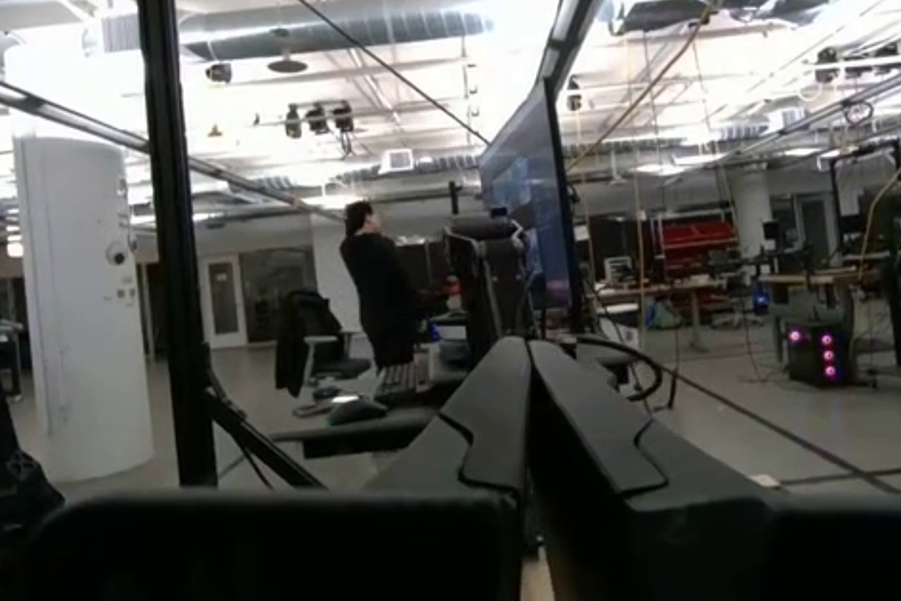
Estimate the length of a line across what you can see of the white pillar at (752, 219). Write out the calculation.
Physical span ≈ 71.5 cm
Opposite edges: (745, 170), (758, 251)
Span in the image = √((758 - 745)² + (251 - 170)²) = 82 px
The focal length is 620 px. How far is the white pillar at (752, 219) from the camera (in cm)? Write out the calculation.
Distance from the camera = focal length × physical span / span in the image = 620 × 71.5 / 82 = 540.6 cm
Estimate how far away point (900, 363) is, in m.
4.55
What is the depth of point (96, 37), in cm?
349.2
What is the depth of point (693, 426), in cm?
391.1
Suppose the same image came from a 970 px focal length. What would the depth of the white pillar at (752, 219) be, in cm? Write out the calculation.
Distance from the camera = focal length × physical span / span in the image = 970 × 71.5 / 82 = 845.8 cm
